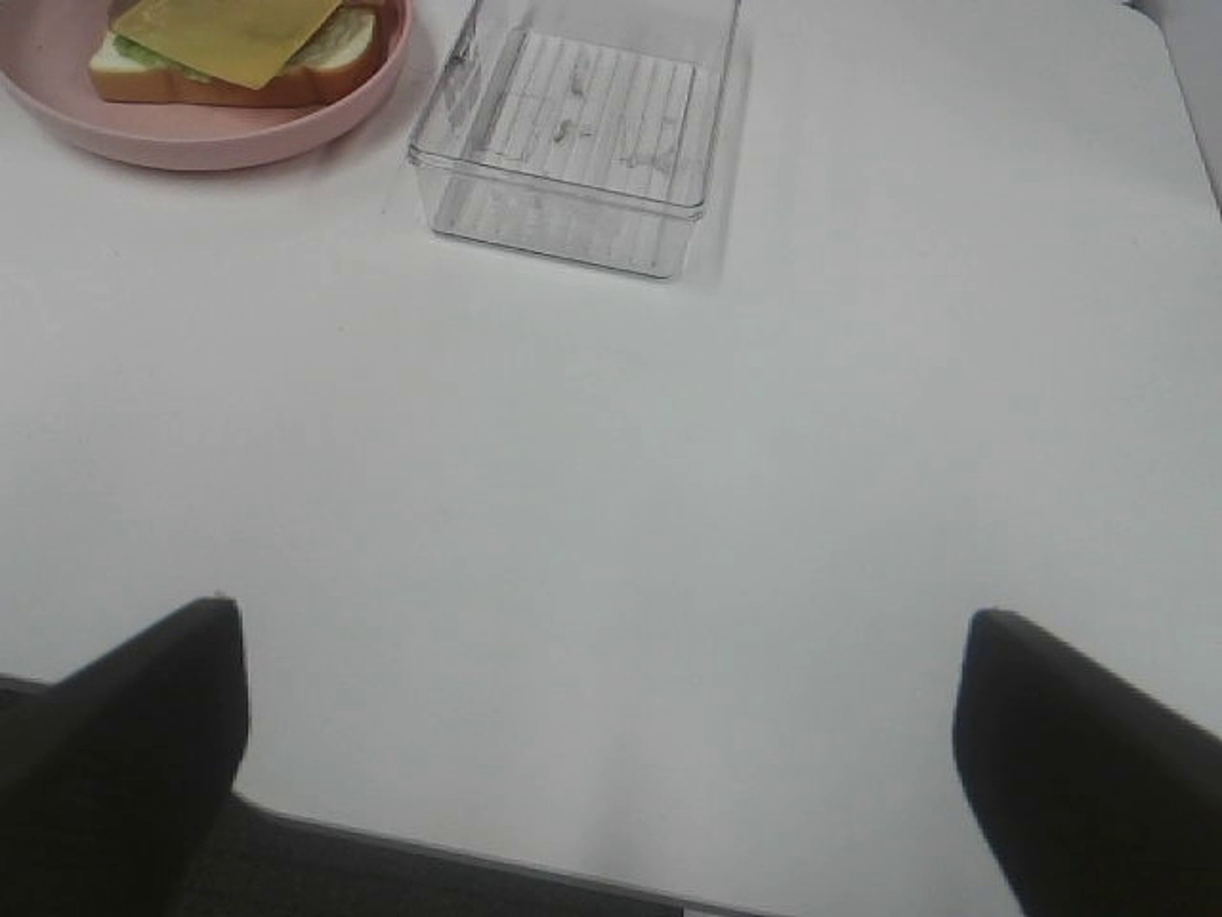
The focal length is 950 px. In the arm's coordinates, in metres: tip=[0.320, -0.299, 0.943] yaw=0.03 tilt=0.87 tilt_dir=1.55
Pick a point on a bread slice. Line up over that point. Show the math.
Bread slice: at (340, 56)
Where the gripper would land: (560, 843)
Offset right in the picture ~ -0.114 m
Offset up in the picture ~ 0.361 m
Picture right, in the arm's axes = (cos(yaw), sin(yaw)) = (cos(0.03), sin(0.03)) = (1.000, 0.030)
Picture up, in the arm's axes = (-sin(yaw), cos(yaw)) = (-0.030, 1.000)
Move = offset right * picture right + offset up * picture up = -0.114 * (1.000, 0.030) + 0.361 * (-0.030, 1.000) = (-0.125, 0.358) m
Target = tip + move = (0.320, -0.299) + (-0.125, 0.358) = (0.195, 0.059) m
Distance to move = sqrt((-0.125)**2 + 0.358**2) = 0.379 m
Lined up before moving (within 0.02 m)? 0.379 >= 0.02, so no
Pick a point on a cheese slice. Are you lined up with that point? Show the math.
Cheese slice: at (239, 42)
Where the gripper would land: (560, 843)
Offset right in the picture ~ -0.161 m
Offset up in the picture ~ 0.359 m
Picture right, in the arm's axes = (cos(yaw), sin(yaw)) = (cos(0.03), sin(0.03)) = (1.000, 0.030)
Picture up, in the arm's axes = (-sin(yaw), cos(yaw)) = (-0.030, 1.000)
Move = offset right * picture right + offset up * picture up = -0.161 * (1.000, 0.030) + 0.359 * (-0.030, 1.000) = (-0.172, 0.354) m
Target = tip + move = (0.320, -0.299) + (-0.172, 0.354) = (0.148, 0.055) m
Distance to move = sqrt((-0.172)**2 + 0.354**2) = 0.394 m
Lined up (within 0.02 m)? 0.394 >= 0.02, so no
